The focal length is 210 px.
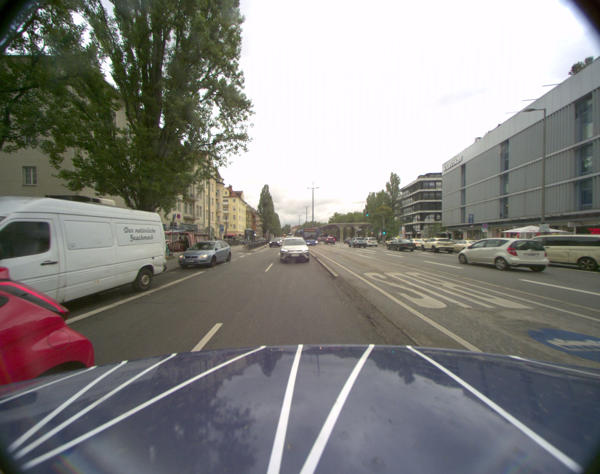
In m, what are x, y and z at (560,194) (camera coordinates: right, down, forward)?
(32.42, -5.61, 26.29)

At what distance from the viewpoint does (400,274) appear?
8.71 m

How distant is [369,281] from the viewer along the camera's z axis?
24.4 ft

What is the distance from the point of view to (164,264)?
24.7 feet

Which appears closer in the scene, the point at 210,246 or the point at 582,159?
the point at 210,246

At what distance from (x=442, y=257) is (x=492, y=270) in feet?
22.9

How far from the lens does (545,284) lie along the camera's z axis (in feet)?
25.6

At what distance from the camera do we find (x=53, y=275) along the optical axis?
409 centimetres

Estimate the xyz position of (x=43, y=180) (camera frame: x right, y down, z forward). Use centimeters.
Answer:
(-2424, -553, 1980)

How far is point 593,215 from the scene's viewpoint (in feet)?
77.4

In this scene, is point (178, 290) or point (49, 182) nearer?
point (178, 290)

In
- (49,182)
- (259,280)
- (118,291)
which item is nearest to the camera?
(118,291)

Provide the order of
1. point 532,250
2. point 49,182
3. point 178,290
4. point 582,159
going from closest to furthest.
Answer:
point 178,290 < point 532,250 < point 49,182 < point 582,159

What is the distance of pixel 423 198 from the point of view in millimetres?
71847

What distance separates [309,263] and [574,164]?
3617 cm

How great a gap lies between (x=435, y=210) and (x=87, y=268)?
82.9 metres

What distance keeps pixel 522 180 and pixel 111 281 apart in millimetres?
47438

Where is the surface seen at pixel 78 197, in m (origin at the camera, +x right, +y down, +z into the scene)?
(-21.13, -3.97, 19.99)

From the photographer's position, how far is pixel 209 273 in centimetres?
1033

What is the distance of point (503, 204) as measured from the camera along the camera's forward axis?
119 ft

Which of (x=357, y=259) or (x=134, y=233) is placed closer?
(x=134, y=233)

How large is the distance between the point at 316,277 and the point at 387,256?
38.6ft

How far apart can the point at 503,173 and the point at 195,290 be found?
4849 cm
